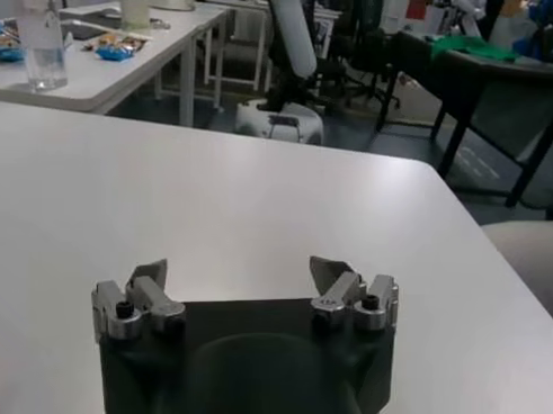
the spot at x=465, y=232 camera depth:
17.6 inches
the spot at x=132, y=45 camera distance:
39.1 inches
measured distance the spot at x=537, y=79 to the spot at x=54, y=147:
98.5 inches
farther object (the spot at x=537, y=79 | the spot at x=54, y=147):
The spot at x=537, y=79
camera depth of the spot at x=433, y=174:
22.5 inches
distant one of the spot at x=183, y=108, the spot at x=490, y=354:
The spot at x=183, y=108
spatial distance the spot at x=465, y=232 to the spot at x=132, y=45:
37.6 inches
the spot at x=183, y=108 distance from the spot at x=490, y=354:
68.1 inches
